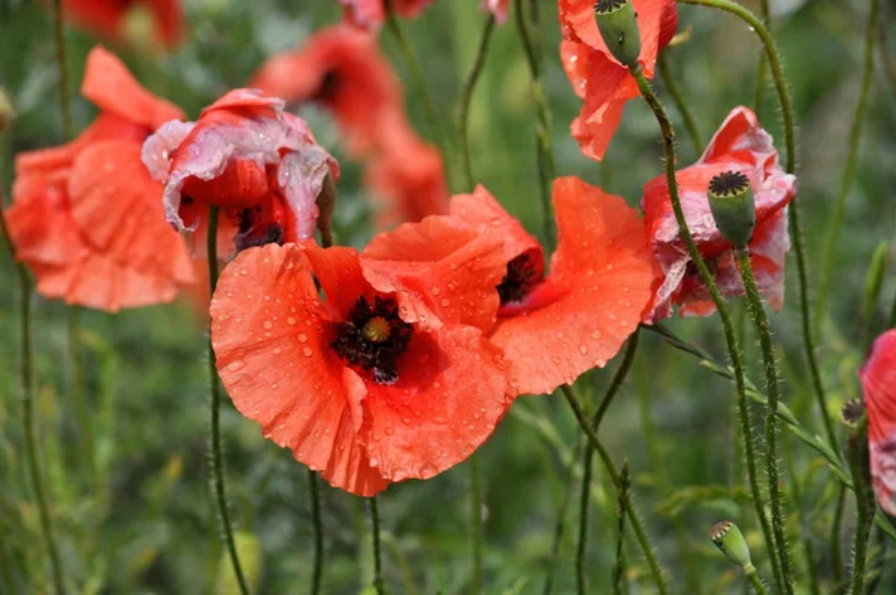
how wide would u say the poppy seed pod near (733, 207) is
0.009 metres.
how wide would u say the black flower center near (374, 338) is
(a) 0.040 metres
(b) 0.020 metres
b
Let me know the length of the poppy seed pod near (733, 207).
0.016 metres.
